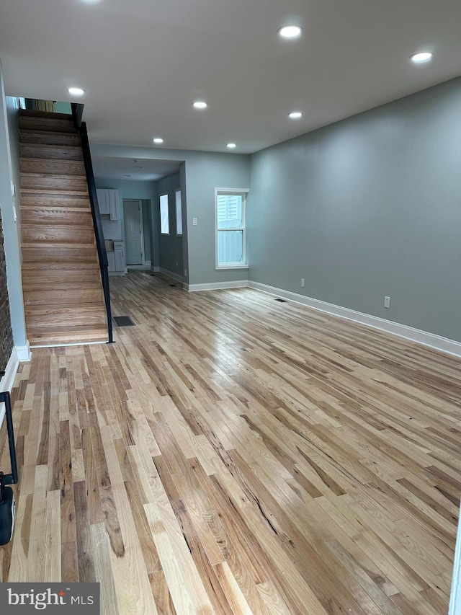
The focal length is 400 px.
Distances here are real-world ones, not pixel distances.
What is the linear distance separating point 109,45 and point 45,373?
2.65 metres

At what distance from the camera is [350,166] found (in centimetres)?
517

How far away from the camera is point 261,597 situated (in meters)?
1.38

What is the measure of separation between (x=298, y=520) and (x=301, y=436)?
723 millimetres

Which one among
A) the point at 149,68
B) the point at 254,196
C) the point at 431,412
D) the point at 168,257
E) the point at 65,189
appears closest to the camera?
the point at 431,412

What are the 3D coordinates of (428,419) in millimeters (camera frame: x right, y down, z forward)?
(1292, 734, 2637)

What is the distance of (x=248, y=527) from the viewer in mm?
1705

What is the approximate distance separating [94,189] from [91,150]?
2.17 meters

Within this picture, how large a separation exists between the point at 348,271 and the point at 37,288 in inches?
151

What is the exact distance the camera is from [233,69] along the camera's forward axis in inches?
136

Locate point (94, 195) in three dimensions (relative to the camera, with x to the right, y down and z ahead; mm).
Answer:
(-1686, -1388, 4984)

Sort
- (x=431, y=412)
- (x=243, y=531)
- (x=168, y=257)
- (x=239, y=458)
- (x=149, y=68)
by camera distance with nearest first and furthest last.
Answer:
1. (x=243, y=531)
2. (x=239, y=458)
3. (x=431, y=412)
4. (x=149, y=68)
5. (x=168, y=257)

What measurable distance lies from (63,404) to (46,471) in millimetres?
846

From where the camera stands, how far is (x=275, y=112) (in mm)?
4867

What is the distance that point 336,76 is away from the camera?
362 centimetres

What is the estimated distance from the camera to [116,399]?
2.96 metres

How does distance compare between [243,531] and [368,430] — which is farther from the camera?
[368,430]

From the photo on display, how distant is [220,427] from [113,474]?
0.73 metres

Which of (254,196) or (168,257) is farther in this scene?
(168,257)

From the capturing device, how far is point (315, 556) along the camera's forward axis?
5.11 ft

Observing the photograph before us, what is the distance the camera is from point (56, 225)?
5.22 metres

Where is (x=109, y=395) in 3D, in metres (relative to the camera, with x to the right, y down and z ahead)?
(-0.90, 0.66, 3.03)
